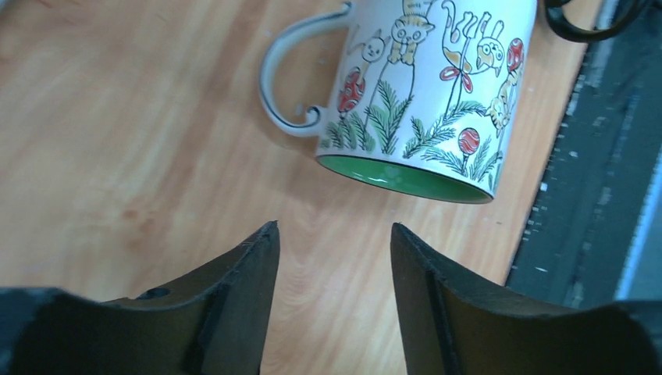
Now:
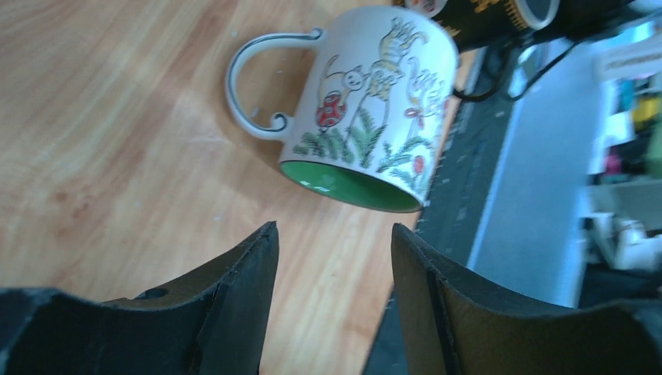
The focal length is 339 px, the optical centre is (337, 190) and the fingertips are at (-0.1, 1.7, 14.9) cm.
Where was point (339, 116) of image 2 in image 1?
[358, 96]
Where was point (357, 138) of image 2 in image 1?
[377, 119]
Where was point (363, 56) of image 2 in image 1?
[385, 17]
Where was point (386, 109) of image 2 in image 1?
[413, 75]
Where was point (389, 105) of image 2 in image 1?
[415, 69]
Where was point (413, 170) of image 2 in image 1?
[462, 148]
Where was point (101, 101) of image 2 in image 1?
[153, 125]
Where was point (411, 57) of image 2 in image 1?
[444, 1]
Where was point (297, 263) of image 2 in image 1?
[366, 267]
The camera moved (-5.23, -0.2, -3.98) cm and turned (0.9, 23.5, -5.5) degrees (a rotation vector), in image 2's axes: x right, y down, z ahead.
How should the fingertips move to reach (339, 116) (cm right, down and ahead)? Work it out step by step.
In image 1: (358, 96)
Lens distortion: small
With the camera's turn undone = (358, 96) rotated by (-0.9, -23.5, 5.5) degrees = (224, 92)
Parallax in x = 224 − 339 = -115 px
Pixels from centre = 224 − 337 = -113 px
Depth = (focal length × move right − pixels from centre × move ahead) / parallax = (339 × (-5.23) − (-113) × (-3.98)) / (-115) = (-1772.97 − 449.74) / (-115) = -2222.71 / (-115) = 19.3 cm
Right of the camera = (x − centre x) × depth / focal length = (339 − 337) × 19.3 / 339 = 0.1 cm
Down from the camera = (y − centre y) × depth / focal length = (116 − 190) × 19.3 / 339 = -4.2 cm
From the fingertips = (right, down, depth) − fingertips = (0.1, -4.2, 19.3) − (-0.1, 1.7, 14.9) = (0.2, -5.9, 4.4) cm
Between the fingers? no
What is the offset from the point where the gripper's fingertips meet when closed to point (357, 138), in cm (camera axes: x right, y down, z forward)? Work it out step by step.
In image 1: (377, 119)
Lens distortion: small
With the camera's turn undone = (377, 119) rotated by (-0.9, -23.5, 5.5) degrees = (242, 120)
Parallax in x = 242 − 357 = -115 px
Pixels from centre = 242 − 337 = -95 px
Depth = (focal length × move right − pixels from centre × move ahead) / parallax = (339 × (-5.23) − (-95) × (-3.98)) / (-115) = (-1772.97 − 378.1) / (-115) = -2151.07 / (-115) = 18.7 cm
Right of the camera = (x − centre x) × depth / focal length = (357 − 337) × 18.7 / 339 = 1.1 cm
Down from the camera = (y − centre y) × depth / focal length = (138 − 190) × 18.7 / 339 = -2.9 cm
From the fingertips = (right, down, depth) − fingertips = (1.1, -2.9, 18.7) − (-0.1, 1.7, 14.9) = (1.2, -4.6, 3.8) cm
Between the fingers? no
